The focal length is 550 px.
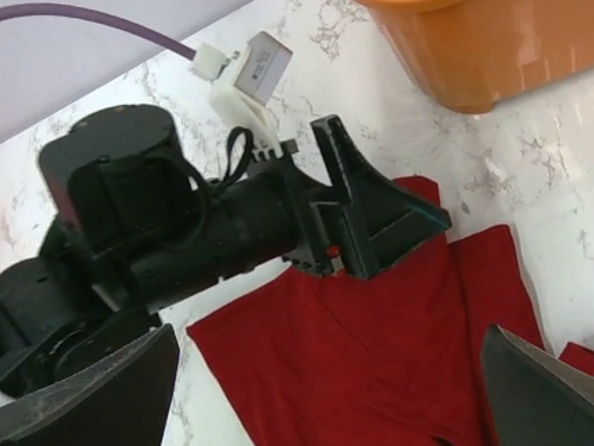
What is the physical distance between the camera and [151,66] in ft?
2.37

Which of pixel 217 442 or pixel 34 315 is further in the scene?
pixel 217 442

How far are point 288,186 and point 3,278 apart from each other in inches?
6.67

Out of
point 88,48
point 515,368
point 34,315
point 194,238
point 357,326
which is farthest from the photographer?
point 88,48

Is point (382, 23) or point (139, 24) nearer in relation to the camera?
point (382, 23)

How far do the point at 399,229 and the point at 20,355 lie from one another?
0.742ft

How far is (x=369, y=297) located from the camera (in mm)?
431

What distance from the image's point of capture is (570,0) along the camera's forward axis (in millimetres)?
336

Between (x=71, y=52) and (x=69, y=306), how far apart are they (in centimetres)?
52.1

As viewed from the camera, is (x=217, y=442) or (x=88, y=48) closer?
(x=217, y=442)

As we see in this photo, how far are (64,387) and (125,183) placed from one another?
0.623 feet

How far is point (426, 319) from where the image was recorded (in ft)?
1.30

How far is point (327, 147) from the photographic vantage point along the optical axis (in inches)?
12.66

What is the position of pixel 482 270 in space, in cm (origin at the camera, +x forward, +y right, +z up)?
(40.0, 14.0, -3.6)

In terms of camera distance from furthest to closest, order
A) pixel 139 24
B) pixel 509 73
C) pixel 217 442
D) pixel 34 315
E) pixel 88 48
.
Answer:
pixel 88 48, pixel 139 24, pixel 217 442, pixel 509 73, pixel 34 315

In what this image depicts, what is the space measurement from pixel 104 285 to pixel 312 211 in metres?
0.13

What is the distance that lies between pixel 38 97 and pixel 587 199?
706mm

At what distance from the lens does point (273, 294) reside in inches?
19.36

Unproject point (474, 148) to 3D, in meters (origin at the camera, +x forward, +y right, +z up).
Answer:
(0.452, 0.148, 0.061)

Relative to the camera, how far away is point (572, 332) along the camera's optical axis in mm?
364

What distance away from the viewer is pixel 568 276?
1.244 ft

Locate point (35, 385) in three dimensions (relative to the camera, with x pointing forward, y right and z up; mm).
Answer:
(277, -132, -82)

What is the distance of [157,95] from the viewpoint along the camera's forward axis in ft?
2.28
